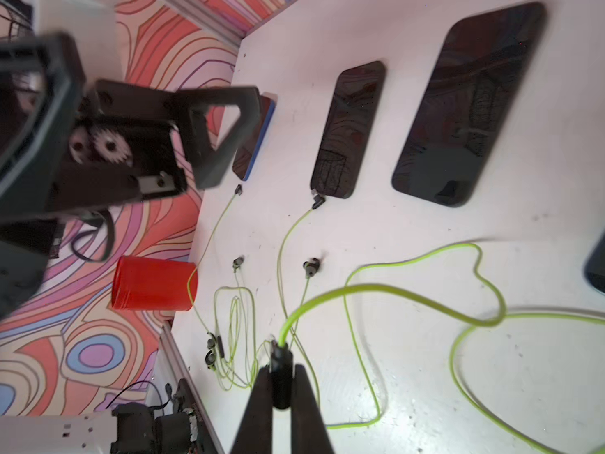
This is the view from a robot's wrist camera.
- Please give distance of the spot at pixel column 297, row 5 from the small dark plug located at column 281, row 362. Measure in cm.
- 58.1 cm
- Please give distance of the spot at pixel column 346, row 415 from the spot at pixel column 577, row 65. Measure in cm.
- 32.2 cm
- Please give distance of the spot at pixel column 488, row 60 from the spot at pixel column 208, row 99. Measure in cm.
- 22.6 cm
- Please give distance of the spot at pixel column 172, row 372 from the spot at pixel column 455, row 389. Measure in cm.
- 61.8 cm
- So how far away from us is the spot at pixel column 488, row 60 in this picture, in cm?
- 23.4 cm
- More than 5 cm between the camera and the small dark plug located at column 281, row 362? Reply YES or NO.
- YES
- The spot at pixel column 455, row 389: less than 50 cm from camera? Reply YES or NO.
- YES
